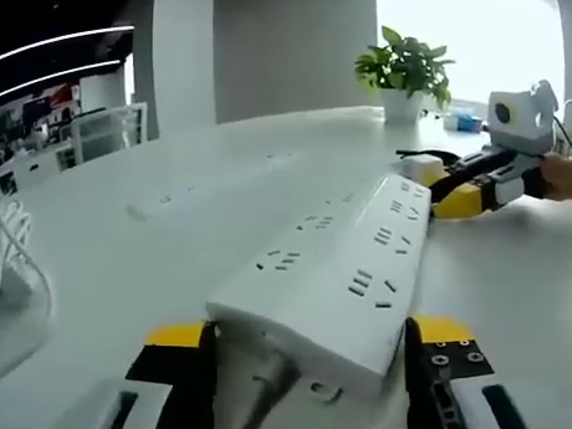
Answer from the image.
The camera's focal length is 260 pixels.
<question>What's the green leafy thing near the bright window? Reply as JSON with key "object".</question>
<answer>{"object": "potted plant"}</answer>
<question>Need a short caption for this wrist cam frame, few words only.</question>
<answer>Gripper at a power strip on a table</answer>
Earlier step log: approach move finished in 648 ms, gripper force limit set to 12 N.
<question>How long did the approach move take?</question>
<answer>The approach move took 648 ms.</answer>
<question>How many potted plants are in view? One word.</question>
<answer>One</answer>
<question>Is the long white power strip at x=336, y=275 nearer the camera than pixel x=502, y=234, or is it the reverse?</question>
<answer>long white power strip at x=336, y=275</answer>
